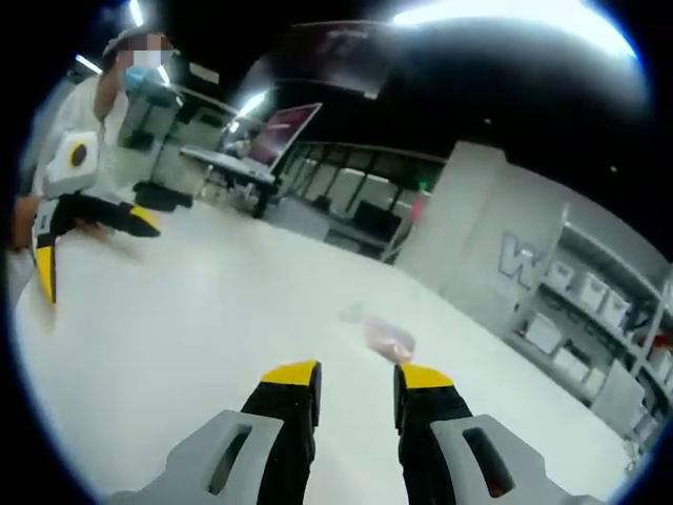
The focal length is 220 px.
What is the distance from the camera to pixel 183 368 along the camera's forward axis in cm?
11.1

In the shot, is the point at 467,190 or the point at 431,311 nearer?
the point at 431,311

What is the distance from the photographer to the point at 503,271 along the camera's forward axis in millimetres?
2125

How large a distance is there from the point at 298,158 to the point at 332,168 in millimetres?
1200

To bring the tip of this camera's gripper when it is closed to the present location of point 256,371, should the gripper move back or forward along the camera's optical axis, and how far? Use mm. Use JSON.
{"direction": "forward", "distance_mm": 25}

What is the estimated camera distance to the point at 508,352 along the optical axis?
0.62 m

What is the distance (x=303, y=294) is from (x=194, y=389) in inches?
9.31

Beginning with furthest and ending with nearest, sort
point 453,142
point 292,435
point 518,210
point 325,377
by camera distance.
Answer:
point 453,142 > point 518,210 > point 325,377 > point 292,435

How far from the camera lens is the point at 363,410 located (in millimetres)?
167

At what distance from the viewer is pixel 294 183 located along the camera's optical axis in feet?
17.13

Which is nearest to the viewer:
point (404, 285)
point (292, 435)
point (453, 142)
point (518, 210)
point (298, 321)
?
point (292, 435)

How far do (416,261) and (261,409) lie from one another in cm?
270.2

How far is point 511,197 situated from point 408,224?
1422 millimetres

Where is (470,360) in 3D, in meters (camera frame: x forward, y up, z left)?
(0.400, -0.216, -0.258)

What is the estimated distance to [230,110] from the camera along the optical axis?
124.17 inches

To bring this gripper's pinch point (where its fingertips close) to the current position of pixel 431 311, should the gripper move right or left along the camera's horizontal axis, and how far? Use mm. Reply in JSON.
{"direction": "right", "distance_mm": 229}

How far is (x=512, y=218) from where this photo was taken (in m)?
2.13

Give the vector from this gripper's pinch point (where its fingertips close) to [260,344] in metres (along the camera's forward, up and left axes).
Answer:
(0.058, -0.023, 0.097)

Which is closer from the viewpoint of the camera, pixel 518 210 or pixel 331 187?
pixel 518 210

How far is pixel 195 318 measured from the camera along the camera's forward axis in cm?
16.2

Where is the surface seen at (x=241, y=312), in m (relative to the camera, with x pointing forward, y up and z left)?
(0.211, -0.055, 0.117)

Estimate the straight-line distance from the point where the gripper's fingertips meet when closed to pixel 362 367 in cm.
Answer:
12.2

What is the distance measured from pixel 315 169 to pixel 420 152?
265.6 cm

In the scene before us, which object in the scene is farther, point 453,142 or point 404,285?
point 453,142

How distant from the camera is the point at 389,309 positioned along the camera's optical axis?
0.47 m

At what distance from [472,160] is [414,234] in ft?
4.17

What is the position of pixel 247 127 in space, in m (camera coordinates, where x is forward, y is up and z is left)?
(3.595, 2.736, 2.136)
